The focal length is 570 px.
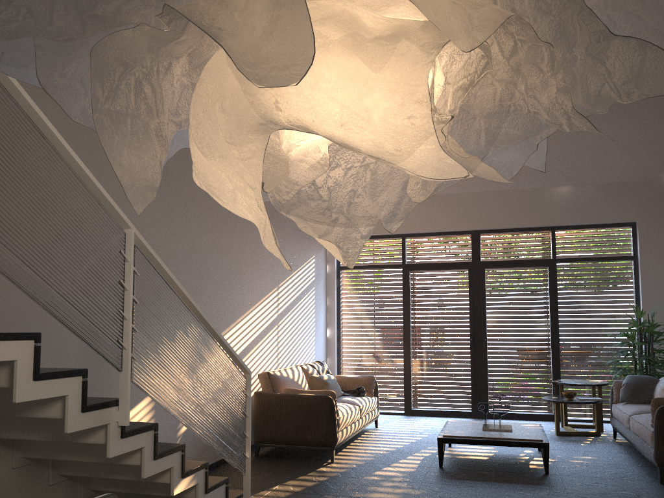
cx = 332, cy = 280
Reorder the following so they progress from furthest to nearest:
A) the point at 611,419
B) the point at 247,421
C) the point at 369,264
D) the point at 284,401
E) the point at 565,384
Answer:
the point at 369,264
the point at 565,384
the point at 611,419
the point at 284,401
the point at 247,421

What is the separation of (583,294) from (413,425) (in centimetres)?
322

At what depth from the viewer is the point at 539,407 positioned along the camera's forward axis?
28.3 feet

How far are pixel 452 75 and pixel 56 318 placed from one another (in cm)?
212

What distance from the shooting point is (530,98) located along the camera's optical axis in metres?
0.93

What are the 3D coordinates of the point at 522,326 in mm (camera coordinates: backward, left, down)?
(-8789, -2923, 702)

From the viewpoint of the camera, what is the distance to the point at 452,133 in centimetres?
106

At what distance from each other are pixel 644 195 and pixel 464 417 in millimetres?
4189

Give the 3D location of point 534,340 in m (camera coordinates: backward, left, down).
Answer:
(-8.72, -3.08, 0.91)

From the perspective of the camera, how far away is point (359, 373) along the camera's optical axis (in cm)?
945

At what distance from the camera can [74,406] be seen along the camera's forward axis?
260cm

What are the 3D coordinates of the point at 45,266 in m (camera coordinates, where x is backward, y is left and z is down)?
(-2.39, 1.19, -0.06)

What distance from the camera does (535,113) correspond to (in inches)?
38.0

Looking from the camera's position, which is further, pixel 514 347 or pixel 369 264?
pixel 369 264

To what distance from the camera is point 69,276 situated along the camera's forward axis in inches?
99.3

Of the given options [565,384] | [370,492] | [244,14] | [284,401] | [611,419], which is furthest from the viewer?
[565,384]

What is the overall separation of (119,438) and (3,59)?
2.42 metres

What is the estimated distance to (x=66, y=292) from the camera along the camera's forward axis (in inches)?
98.5

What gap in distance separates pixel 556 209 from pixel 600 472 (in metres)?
4.36

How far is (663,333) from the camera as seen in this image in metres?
7.57

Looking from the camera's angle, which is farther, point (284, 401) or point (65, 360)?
point (284, 401)

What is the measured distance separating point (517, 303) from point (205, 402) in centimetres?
637

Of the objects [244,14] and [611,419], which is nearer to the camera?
[244,14]
